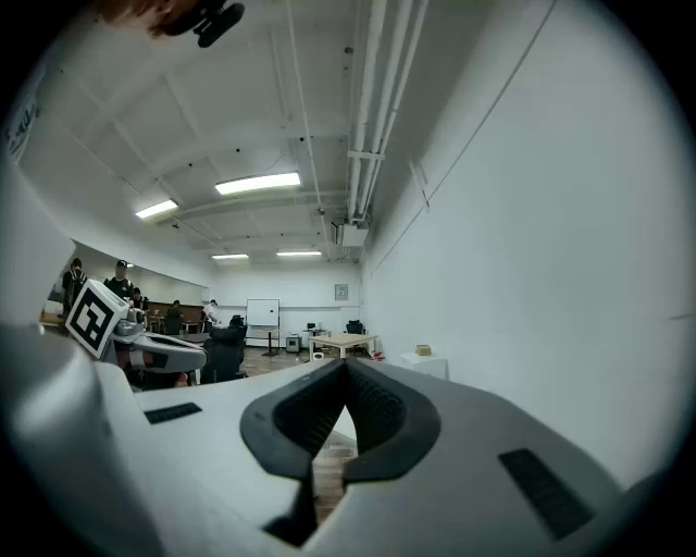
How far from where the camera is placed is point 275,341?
5.326 meters

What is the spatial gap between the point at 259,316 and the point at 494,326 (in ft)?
20.356

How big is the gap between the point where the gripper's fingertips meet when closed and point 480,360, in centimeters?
112.9

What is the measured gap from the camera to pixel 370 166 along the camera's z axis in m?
1.669

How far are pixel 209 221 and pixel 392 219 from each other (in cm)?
464.2

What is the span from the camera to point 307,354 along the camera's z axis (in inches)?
187.12

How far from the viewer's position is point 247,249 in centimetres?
506.4

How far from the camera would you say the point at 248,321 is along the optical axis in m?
5.350

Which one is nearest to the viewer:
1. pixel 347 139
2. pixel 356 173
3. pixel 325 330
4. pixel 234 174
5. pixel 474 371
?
pixel 474 371

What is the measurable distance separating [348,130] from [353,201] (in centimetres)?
103.3

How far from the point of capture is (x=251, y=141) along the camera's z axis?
75.79 inches

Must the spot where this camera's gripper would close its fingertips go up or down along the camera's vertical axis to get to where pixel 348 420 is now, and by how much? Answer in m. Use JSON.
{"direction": "down", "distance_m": 0.553}

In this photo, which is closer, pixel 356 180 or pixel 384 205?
pixel 356 180

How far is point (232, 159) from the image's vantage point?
217.4 centimetres

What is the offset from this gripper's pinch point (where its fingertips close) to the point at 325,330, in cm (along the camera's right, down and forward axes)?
(-69.1, 173.8, 535.1)

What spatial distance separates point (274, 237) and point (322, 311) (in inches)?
114.55

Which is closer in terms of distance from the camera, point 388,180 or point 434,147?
point 434,147

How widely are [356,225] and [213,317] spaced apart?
19.142 feet

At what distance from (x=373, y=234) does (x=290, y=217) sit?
2036 millimetres

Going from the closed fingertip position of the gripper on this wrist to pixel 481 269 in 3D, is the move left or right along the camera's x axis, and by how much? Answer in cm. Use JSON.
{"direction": "right", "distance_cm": 79.0}

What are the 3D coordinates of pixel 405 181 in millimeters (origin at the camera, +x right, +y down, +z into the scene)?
(744, -1220, 1864)

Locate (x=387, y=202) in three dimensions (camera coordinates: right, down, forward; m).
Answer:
(0.691, -1.246, 2.589)

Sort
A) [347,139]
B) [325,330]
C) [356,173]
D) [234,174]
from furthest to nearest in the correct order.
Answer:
1. [325,330]
2. [234,174]
3. [347,139]
4. [356,173]

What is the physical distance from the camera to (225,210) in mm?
3113

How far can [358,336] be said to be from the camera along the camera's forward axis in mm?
3330

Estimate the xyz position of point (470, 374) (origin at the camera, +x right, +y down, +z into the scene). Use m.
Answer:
(0.793, 0.623, 0.824)

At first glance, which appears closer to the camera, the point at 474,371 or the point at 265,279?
the point at 474,371
